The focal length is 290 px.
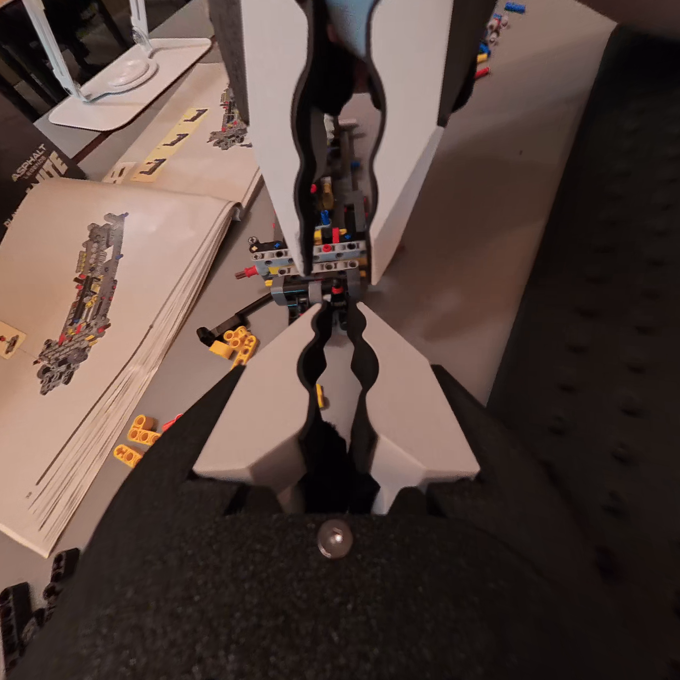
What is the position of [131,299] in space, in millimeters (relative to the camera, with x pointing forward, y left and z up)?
(227, 166, 33)

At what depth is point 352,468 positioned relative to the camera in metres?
0.152

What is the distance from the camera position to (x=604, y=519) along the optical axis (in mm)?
112

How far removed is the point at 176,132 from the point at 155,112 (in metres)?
0.084

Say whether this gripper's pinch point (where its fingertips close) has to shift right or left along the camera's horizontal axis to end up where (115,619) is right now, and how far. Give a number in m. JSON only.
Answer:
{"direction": "left", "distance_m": 0.032}

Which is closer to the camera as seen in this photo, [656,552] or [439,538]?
[439,538]

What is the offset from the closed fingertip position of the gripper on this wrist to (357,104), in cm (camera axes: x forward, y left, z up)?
(14.5, -1.8, 23.1)

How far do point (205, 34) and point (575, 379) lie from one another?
2.204ft

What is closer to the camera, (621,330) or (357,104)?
(621,330)

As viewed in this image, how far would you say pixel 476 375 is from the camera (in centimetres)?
16.3

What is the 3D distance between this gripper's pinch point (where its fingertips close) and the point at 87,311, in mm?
219

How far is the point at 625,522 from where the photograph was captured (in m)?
0.110

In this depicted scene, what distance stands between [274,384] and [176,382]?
0.141 meters

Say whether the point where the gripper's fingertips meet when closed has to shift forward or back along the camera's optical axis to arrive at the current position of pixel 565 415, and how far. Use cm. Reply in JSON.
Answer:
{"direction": "back", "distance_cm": 2.3}

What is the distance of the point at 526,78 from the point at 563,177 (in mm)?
145

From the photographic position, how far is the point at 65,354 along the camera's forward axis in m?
0.218

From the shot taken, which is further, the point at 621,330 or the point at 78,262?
the point at 78,262

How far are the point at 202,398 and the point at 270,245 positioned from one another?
0.457 ft

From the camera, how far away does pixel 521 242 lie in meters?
0.194

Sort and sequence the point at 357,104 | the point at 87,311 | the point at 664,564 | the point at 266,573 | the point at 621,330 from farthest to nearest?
the point at 357,104, the point at 87,311, the point at 621,330, the point at 664,564, the point at 266,573

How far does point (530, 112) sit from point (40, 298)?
44.8 cm

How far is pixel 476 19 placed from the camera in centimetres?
8.6

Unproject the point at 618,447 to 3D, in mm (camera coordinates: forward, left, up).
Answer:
(121, -118, -45)

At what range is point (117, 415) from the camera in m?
0.191

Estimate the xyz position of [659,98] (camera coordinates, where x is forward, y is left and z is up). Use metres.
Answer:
(0.200, -0.224, 0.170)

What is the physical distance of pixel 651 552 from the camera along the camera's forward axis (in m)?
0.106

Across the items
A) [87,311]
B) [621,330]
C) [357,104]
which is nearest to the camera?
[621,330]
